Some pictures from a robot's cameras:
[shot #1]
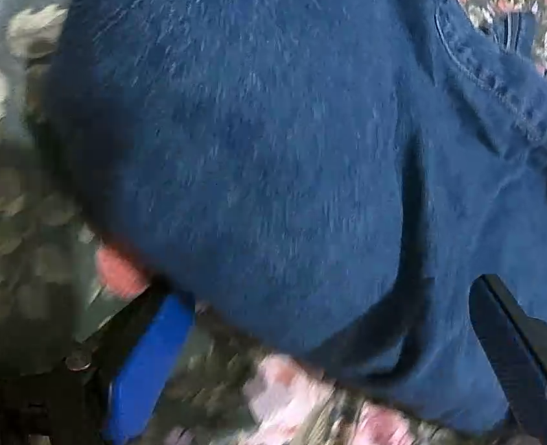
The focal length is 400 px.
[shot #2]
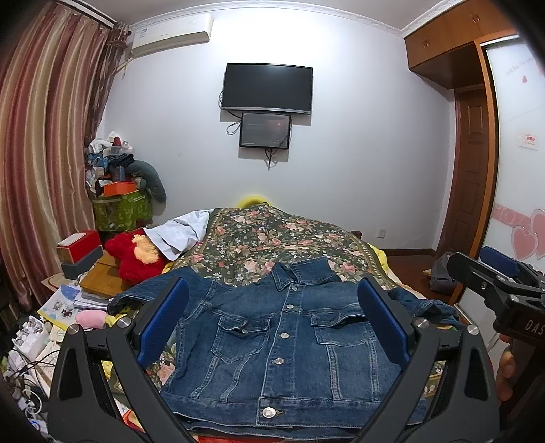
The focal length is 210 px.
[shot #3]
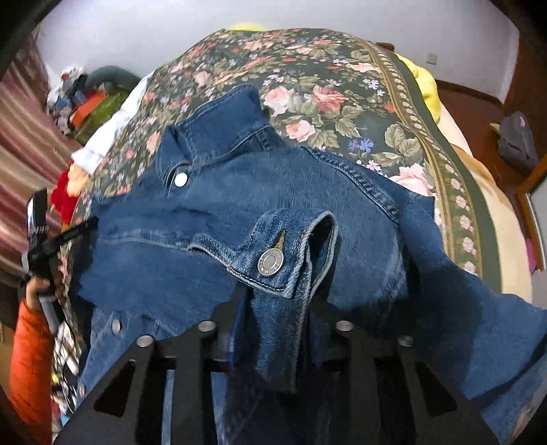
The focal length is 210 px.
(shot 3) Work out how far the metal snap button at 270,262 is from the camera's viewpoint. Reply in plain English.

Roughly 11.1 cm.

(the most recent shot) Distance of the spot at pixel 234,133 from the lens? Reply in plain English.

Around 21.4 cm.

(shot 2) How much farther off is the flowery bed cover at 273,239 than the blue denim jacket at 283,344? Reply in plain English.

By about 61.5 cm.

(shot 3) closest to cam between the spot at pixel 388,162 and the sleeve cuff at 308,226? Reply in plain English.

Pretty sure it's the sleeve cuff at 308,226.

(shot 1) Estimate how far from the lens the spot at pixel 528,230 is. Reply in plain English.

About 22.3 cm from the camera.

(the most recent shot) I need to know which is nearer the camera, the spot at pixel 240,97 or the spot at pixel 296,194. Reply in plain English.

The nearer one is the spot at pixel 296,194.

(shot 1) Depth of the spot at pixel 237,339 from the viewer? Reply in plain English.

I'd say 13.8 cm.

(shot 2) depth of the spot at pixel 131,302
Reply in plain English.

Looks like 39.9 cm.

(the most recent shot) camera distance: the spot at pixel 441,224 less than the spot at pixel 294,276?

no

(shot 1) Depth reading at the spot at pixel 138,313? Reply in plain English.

Approximately 9.3 cm.

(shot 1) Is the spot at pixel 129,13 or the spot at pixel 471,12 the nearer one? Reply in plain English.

The spot at pixel 129,13 is closer.

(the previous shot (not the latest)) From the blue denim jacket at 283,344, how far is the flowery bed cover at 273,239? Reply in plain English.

My estimate is 63.1 cm.

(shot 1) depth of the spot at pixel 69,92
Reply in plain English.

The spot at pixel 69,92 sits about 6.9 cm away.

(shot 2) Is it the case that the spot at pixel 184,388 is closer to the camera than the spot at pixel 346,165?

yes

